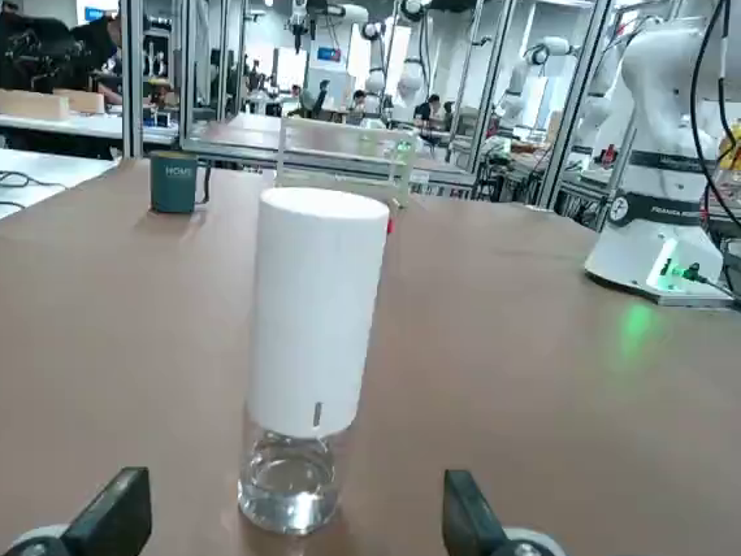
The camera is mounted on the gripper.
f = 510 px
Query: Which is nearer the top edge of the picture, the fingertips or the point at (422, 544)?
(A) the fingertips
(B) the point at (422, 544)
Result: (A) the fingertips
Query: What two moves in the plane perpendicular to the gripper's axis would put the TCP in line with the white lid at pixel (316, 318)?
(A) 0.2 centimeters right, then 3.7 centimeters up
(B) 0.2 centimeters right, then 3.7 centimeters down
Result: (A) 0.2 centimeters right, then 3.7 centimeters up
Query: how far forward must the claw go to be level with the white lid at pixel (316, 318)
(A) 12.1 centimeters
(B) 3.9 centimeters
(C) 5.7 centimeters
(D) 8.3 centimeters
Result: (D) 8.3 centimeters
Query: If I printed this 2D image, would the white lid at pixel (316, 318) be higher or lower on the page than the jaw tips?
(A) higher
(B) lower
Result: (A) higher
